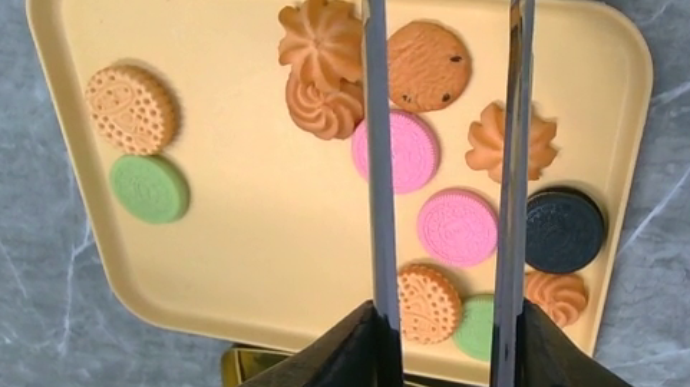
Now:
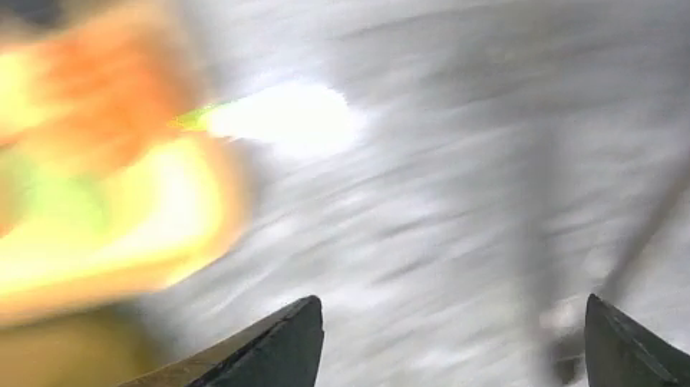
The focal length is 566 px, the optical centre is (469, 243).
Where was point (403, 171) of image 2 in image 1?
[680, 383]
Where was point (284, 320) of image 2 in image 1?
on the gripper
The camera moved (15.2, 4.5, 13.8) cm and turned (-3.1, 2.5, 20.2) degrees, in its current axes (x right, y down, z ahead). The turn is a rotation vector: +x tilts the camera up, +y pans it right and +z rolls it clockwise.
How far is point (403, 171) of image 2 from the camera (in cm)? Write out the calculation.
In image 1: (680, 383)
Lens distortion: small
With the camera's turn undone = (680, 383) rotated by (3.1, -2.5, -20.2) degrees = (680, 275)
Disparity in x = 680 - 403 = 277 px
Pixels from centre = 680 - 469 = 211 px
Depth = (focal length × move right - pixels from centre × move ahead) / disparity = (566 × 15.2 - 211 × 13.8) / 277 = (8603.2 - 2911.8) / 277 = 5691.4 / 277 = 20.5 cm
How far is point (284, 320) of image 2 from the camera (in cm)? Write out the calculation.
In image 1: it moves with the camera, so can't triangulate
Estimated depth ≈ 12.5 cm
